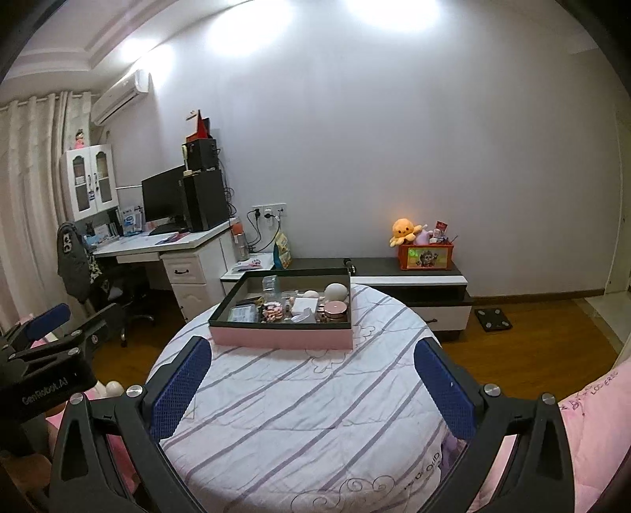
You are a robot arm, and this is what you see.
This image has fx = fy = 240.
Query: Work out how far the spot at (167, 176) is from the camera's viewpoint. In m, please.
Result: 1.462
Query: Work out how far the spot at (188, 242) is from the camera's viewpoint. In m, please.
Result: 1.197
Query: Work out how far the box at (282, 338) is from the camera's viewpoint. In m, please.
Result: 0.427
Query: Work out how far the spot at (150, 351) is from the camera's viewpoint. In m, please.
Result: 1.422
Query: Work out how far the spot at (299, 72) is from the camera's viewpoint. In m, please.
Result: 1.165
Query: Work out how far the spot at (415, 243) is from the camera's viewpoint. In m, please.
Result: 1.295
